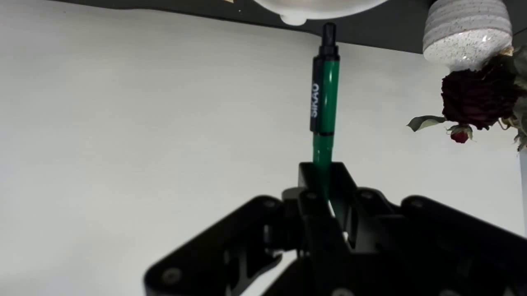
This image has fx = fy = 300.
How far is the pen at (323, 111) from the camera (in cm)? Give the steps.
Actual span ≈ 1.2 cm
Edges: (310, 111), (336, 112)
Apparent span = √((336 - 310)² + (112 - 111)²) = 26 px
Distance from the camera = focal length · actual span / apparent span = 300 · 1.2 / 26 = 13.8 cm
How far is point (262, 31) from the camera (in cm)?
47.6
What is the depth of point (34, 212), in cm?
46.0
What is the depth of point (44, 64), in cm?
43.6
